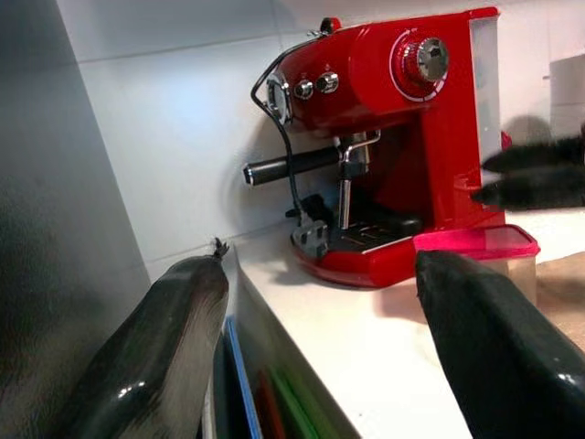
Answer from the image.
The distance between the lens and point (565, 97) is 62.2cm.
The 3D distance between point (411, 123) and point (346, 185) comes to 11.0cm.
Comparing point (222, 58) and point (411, 123), the smaller distance from the camera belongs to point (411, 123).
distance from point (514, 238) to point (565, 97) is roughly 46.7cm
From the viewpoint of this photo, point (346, 185) is 42.3cm away.
Relative to the camera, point (146, 321) sits at a depth of 6.6cm.
